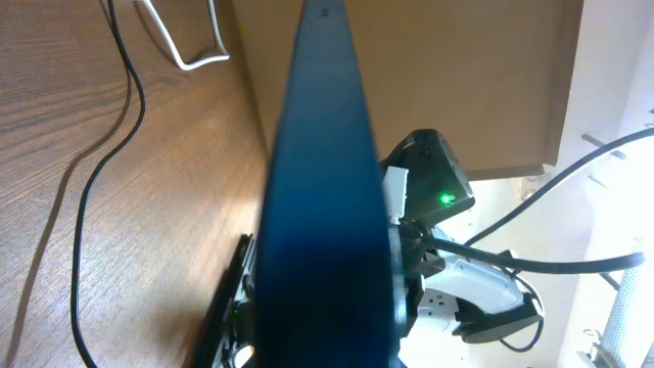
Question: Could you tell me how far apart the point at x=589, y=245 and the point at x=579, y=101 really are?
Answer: 131cm

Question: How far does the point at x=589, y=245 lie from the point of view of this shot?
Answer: 292cm

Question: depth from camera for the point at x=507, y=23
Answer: 77cm

